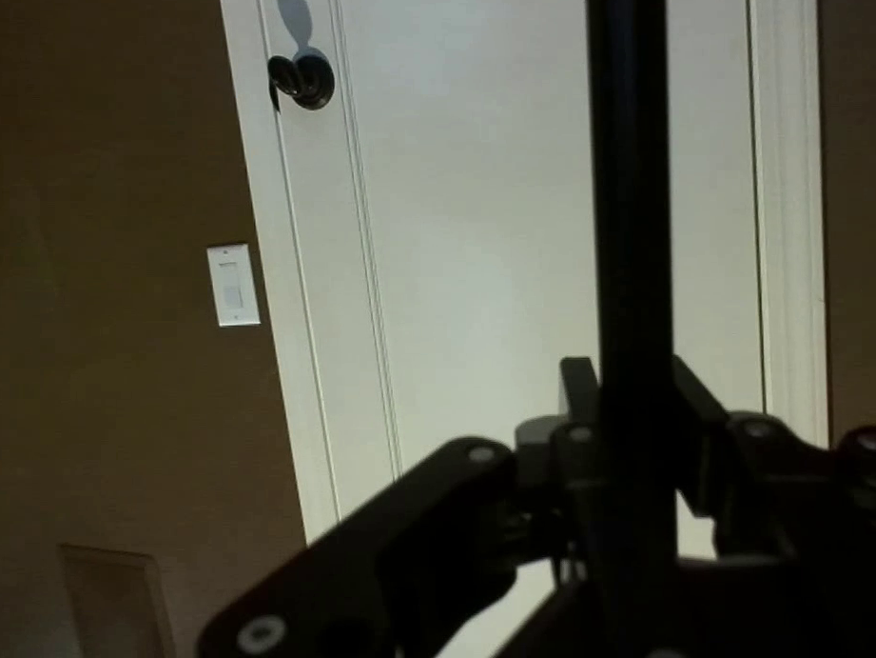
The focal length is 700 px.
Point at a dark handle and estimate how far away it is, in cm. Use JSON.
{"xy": [300, 78], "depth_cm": 88.5}
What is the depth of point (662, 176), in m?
0.131
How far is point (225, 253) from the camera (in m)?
1.006
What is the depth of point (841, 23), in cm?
68.9
